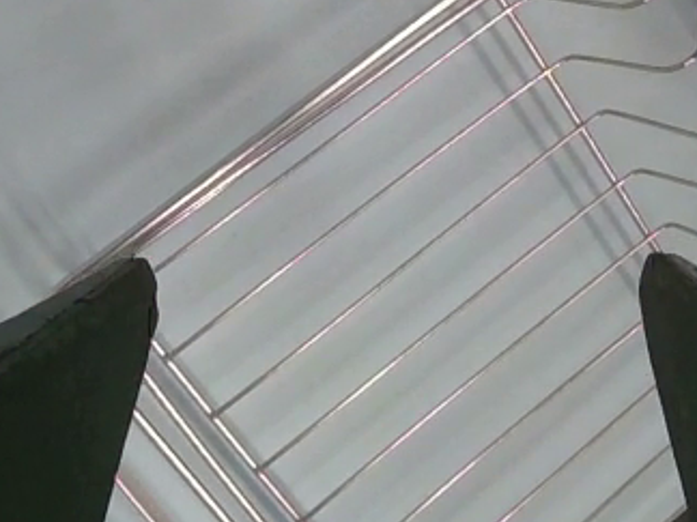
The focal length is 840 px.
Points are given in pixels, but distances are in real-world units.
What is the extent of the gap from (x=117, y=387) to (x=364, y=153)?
0.24 m

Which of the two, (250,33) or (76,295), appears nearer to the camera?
(76,295)

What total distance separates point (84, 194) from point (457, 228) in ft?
0.52

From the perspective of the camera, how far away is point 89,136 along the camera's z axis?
0.33 m

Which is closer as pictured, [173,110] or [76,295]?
[76,295]

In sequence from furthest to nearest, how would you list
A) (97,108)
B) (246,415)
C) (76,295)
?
(246,415) > (97,108) > (76,295)

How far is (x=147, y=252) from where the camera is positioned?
0.35 m

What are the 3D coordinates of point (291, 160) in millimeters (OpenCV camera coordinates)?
(-23, -43, 353)

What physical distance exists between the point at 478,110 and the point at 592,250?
0.09 m

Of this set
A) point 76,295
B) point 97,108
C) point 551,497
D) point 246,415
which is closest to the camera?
point 76,295

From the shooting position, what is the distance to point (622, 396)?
1.328 ft

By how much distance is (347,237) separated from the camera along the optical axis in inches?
14.29

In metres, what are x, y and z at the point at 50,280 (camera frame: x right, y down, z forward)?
(-0.117, 0.007, 0.341)

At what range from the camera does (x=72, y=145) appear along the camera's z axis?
33.3 cm

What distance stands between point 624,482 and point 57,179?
29.7 centimetres

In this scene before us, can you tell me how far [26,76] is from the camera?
32.6 centimetres

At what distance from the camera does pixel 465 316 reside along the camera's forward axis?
0.38m

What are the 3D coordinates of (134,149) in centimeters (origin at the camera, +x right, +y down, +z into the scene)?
(-8.5, -4.6, 33.8)

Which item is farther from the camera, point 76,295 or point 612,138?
point 612,138

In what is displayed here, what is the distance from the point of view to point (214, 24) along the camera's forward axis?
1.104 ft

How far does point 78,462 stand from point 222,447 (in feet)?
0.83

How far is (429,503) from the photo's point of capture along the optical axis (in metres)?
0.39

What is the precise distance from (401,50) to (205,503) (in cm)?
20.8
